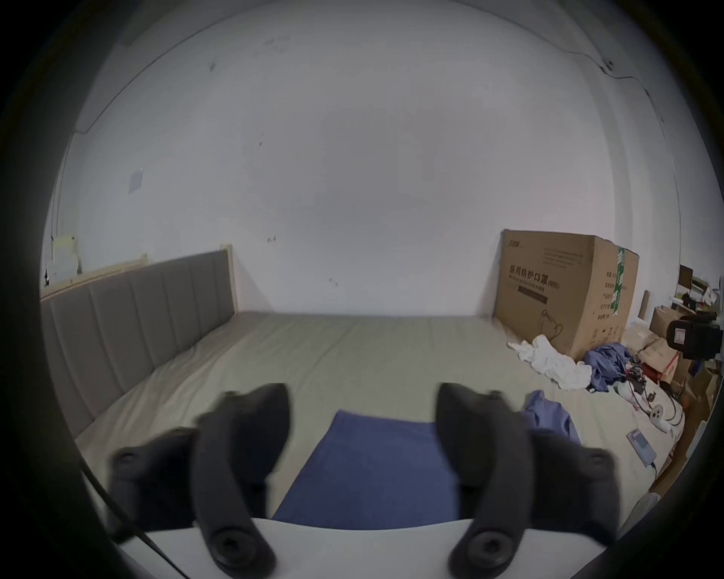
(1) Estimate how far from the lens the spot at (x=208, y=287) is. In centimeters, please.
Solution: 84.4 centimeters
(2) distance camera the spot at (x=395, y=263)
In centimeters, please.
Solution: 106.1 centimeters
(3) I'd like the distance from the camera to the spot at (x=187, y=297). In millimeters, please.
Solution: 696 millimeters
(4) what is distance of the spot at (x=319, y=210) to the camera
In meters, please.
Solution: 1.004 meters
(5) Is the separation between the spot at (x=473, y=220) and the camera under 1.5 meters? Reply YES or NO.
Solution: YES
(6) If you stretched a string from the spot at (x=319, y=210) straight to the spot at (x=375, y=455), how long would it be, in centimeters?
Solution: 101.3 centimeters
